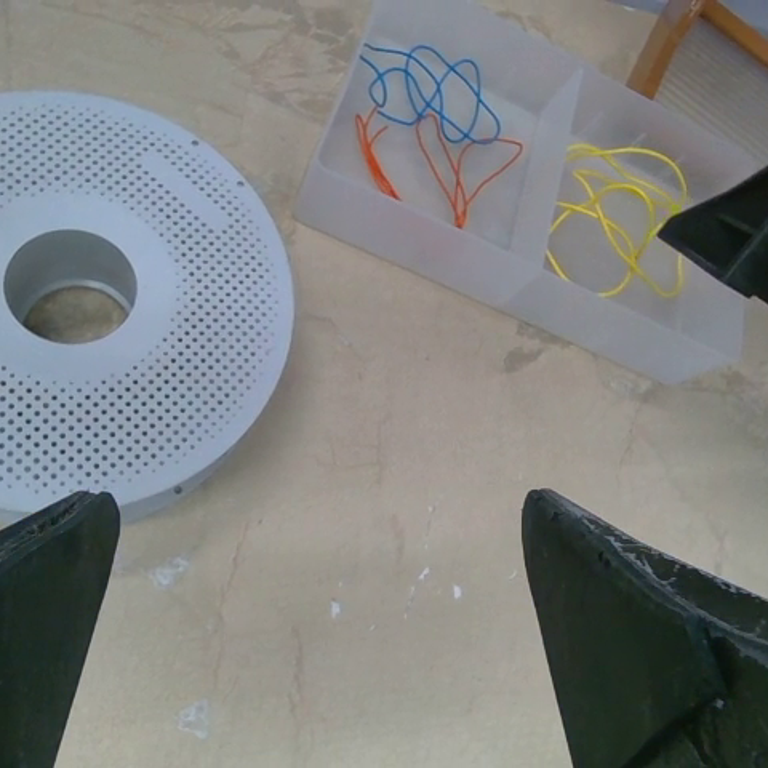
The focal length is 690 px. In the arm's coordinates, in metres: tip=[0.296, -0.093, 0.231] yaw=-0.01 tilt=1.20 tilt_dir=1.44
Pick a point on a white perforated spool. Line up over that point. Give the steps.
White perforated spool: at (24, 420)
Where the gripper would land: (201, 584)
Offset right in the image ≈ -0.083 m
Offset up in the image ≈ 0.056 m
Image right, in the arm's axes = (cos(yaw), sin(yaw)) = (cos(-0.01), sin(-0.01)) = (1.000, -0.010)
Image up, in the arm's axes = (-sin(yaw), cos(yaw)) = (0.010, 1.000)
Move = offset right × image right + offset up × image up = -0.083 × (1.000, -0.010) + 0.056 × (0.010, 1.000) = (-0.082, 0.057) m
New position = tip + move = (0.296, -0.093) + (-0.082, 0.057) = (0.214, -0.036) m
Distance to move = √((-0.082)² + 0.057²) = 0.100 m
Lined up before the move (within 0.02 m)? 0.100 ≥ 0.02, so no
